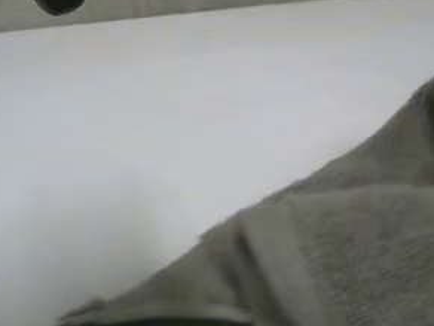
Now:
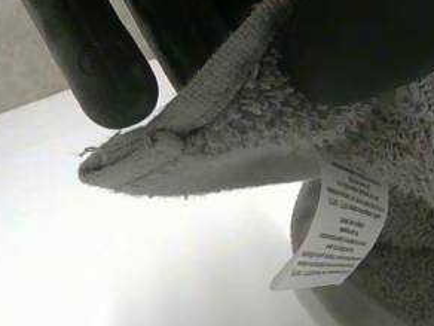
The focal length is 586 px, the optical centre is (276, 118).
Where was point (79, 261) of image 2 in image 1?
out of view
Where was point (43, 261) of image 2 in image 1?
out of view
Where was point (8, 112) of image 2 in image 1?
out of view
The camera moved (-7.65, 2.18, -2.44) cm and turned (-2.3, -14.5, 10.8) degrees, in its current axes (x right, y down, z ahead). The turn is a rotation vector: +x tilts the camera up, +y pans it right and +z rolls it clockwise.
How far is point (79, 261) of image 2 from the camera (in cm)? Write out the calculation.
Same point in image 1: out of view, so can't triangulate
Depth ≈ 36.3 cm
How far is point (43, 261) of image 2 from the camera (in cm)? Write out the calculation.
Same point in image 1: out of view, so can't triangulate
Depth ≈ 37.6 cm
